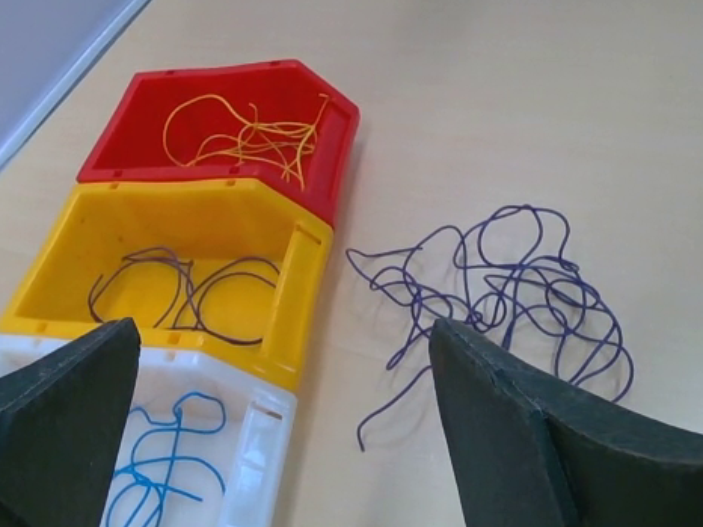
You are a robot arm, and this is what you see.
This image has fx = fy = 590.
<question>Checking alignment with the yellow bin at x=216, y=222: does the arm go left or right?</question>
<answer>Left</answer>
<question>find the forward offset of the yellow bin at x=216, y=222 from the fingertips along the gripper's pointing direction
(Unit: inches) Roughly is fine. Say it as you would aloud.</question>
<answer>Eight inches</answer>
